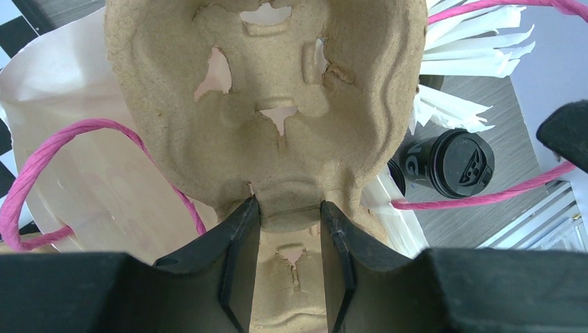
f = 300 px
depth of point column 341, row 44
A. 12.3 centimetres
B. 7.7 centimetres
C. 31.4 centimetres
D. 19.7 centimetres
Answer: A
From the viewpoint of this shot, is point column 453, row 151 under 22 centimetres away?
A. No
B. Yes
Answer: A
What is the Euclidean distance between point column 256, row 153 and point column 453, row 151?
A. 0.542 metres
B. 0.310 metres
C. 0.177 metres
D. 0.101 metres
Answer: B
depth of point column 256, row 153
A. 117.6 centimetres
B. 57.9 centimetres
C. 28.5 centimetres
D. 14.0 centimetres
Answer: D
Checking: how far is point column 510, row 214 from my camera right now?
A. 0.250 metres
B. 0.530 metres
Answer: B
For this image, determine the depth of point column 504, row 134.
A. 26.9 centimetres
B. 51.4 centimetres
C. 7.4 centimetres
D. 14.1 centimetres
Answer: B
